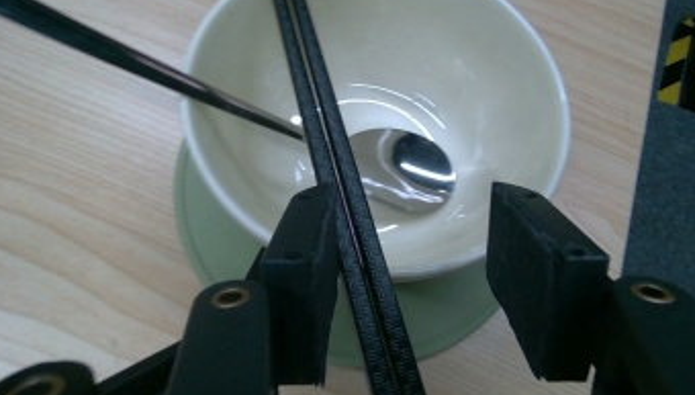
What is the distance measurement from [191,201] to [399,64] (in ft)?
0.34

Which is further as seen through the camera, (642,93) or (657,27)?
(657,27)

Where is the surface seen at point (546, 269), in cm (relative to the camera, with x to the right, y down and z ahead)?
(3.3, 1.2, 7.2)

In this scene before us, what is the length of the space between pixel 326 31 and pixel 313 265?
12.9 centimetres

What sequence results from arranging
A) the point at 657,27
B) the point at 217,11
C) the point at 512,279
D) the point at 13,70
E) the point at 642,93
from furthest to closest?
the point at 657,27
the point at 642,93
the point at 13,70
the point at 217,11
the point at 512,279

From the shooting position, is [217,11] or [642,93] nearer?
[217,11]

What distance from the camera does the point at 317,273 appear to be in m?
0.07

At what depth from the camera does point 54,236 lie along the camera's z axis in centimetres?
18.3

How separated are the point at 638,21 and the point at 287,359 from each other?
0.29 metres

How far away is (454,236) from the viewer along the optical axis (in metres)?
0.17

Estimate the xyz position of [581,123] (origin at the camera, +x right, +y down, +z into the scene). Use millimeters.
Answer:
(122, -38, 223)

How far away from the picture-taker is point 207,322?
0.207 feet

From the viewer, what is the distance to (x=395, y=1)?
17.0cm

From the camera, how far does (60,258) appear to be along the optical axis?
17.9 cm

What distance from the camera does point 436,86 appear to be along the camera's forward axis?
188mm

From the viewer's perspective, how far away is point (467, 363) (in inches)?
6.91

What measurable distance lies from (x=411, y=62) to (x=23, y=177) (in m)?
0.17
